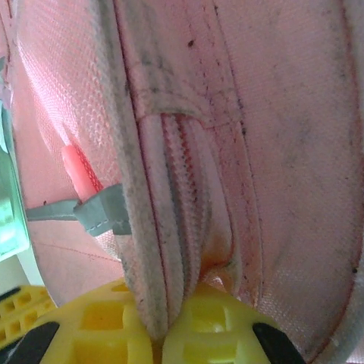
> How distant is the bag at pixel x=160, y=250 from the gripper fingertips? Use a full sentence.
Right now, the bag at pixel x=160, y=250 is 3.5 centimetres from the gripper tips.
